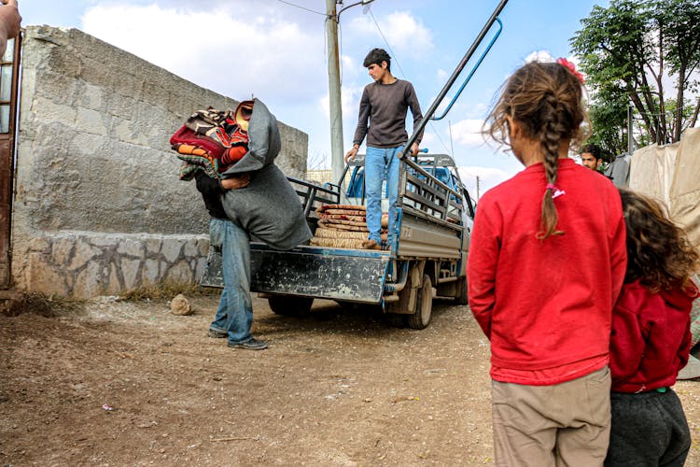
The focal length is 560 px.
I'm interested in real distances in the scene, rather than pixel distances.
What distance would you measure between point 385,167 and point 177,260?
3.07m

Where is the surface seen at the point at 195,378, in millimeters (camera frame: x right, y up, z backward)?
(-1078, -1013, -3883)

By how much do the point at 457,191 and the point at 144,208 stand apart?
4415 millimetres

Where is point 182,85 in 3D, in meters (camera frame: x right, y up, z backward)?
(-2.20, 1.94, -7.31)

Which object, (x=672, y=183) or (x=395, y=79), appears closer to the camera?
(x=395, y=79)

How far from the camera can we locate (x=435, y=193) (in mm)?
6297

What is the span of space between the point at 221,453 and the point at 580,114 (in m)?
2.23

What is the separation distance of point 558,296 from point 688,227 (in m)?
6.05

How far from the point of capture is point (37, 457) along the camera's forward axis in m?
2.53

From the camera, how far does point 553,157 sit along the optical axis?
1497 mm

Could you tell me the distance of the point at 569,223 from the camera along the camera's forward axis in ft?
4.87

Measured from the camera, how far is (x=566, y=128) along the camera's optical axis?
1.55m

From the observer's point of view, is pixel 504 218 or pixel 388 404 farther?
pixel 388 404

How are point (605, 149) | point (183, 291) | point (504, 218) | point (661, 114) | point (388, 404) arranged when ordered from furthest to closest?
1. point (605, 149)
2. point (661, 114)
3. point (183, 291)
4. point (388, 404)
5. point (504, 218)

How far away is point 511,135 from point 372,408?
2.35 metres

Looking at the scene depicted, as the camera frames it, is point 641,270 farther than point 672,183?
No

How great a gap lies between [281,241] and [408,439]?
2320 millimetres

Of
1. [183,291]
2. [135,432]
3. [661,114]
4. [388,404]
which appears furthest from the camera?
[661,114]

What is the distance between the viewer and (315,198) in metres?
6.64

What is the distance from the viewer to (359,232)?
18.9ft

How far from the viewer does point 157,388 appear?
3.61m

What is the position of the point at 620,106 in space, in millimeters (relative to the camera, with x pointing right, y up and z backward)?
(10099, 4727, -20797)

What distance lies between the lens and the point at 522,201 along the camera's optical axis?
1.51m
